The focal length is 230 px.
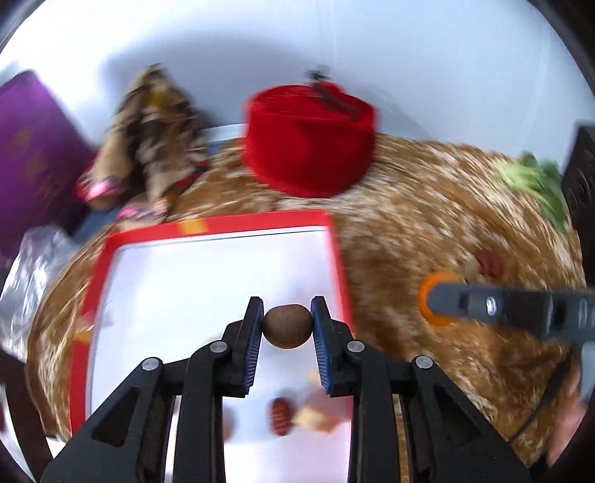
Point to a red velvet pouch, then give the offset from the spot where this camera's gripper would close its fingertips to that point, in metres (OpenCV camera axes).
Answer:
[308, 141], offset (0.022, -0.134, 0.077)

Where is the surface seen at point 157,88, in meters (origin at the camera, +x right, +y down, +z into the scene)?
(-0.162, -0.195, 0.205)

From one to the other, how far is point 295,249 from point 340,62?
0.903 feet

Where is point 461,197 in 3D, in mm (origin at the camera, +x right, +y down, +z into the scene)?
(222, -59, 224)

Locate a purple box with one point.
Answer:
(33, 156)

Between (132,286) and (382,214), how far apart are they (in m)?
0.28

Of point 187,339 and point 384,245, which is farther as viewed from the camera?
point 384,245

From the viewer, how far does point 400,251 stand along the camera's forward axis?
0.684 feet

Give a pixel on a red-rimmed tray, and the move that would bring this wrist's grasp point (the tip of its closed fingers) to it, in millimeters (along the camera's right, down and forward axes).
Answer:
[219,222], offset (-65, -55, 90)

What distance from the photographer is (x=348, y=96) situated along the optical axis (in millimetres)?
219

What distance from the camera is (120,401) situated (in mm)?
46

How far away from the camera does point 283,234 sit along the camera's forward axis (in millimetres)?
228

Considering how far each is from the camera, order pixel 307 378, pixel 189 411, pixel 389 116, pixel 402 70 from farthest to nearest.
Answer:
pixel 389 116
pixel 402 70
pixel 307 378
pixel 189 411

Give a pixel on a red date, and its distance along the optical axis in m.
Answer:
(281,415), 0.127 m

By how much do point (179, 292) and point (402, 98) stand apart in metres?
0.40

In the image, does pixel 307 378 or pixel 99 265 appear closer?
pixel 307 378

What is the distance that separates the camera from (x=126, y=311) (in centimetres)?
19.1

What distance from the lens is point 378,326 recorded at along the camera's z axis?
0.17 metres

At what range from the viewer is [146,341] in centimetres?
17.3

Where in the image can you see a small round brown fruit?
[287,326]

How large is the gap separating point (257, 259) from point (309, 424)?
0.496ft

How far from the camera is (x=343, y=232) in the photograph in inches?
8.86

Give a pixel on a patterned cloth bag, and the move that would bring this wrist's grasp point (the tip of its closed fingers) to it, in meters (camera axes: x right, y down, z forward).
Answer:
(156, 130), offset (-0.160, -0.174, 0.095)
